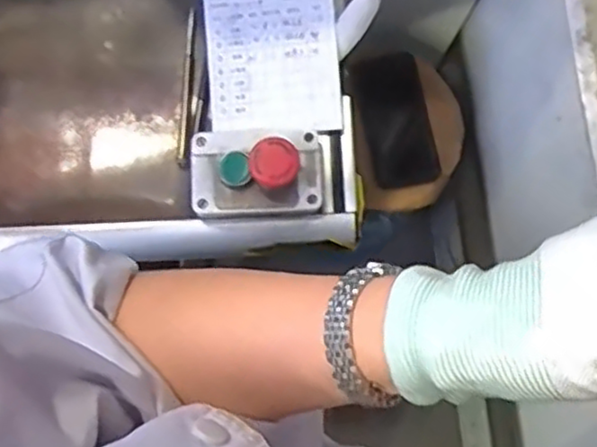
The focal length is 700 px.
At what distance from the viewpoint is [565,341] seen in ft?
0.75

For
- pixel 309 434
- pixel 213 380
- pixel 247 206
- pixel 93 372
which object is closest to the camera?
pixel 93 372

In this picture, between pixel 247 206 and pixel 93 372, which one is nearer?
pixel 93 372

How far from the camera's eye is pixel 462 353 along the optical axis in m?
0.25

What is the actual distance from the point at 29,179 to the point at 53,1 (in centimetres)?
16.3

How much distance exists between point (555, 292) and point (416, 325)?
52mm

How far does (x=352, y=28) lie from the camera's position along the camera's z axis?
58.5cm

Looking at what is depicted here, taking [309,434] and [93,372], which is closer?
[93,372]

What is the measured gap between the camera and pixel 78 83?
61.7 cm

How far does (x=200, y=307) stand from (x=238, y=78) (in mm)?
301

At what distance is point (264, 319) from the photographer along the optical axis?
329 mm

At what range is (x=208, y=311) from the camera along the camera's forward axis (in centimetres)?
33.7

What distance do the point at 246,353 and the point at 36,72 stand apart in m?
0.41

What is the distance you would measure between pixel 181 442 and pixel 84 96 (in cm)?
43.6

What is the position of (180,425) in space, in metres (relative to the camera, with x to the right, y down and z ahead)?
(-0.044, 0.076, 0.266)

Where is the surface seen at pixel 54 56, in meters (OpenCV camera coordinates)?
(-0.217, -0.148, 0.618)

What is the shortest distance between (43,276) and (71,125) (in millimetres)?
299

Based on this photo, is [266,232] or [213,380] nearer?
[213,380]

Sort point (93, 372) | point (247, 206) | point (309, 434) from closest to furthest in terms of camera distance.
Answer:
point (93, 372)
point (309, 434)
point (247, 206)

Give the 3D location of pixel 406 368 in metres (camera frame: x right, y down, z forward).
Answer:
(0.041, 0.055, 0.268)

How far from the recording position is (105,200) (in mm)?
600

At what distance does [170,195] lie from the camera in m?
0.62

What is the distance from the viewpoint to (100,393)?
0.932ft
